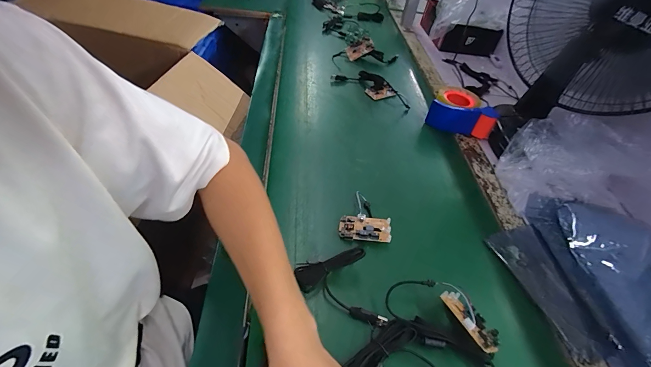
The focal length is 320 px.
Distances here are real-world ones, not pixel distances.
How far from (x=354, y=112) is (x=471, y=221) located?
14.43 inches

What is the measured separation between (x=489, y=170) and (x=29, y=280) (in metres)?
0.707

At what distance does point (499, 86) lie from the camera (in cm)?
96.5

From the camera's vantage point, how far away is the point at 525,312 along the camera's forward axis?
44.5 centimetres

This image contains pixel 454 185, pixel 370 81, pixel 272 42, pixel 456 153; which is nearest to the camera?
pixel 454 185

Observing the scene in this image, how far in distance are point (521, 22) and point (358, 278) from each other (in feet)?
1.774

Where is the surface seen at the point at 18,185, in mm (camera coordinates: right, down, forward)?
(-189, 1, 196)

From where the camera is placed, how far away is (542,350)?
0.415 m

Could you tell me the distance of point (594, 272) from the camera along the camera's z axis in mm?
493

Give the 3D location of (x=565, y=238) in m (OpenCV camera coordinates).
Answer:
(0.416, 0.095, 0.548)

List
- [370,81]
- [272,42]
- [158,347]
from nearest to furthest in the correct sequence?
[158,347]
[370,81]
[272,42]

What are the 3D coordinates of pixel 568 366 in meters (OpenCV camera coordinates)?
(0.312, 0.234, 0.407)

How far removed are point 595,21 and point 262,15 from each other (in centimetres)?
98.1

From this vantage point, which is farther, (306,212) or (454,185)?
(454,185)

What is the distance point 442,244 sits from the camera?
51.4 centimetres

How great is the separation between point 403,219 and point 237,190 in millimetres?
306

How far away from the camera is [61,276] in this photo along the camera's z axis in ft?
0.767

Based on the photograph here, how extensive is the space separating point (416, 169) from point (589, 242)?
30.7 centimetres

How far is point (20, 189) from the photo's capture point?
0.645 ft

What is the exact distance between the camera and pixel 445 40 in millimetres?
1103

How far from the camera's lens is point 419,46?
111.3 centimetres

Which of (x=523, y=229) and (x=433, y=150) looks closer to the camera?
(x=523, y=229)

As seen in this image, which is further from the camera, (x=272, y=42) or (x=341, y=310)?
(x=272, y=42)
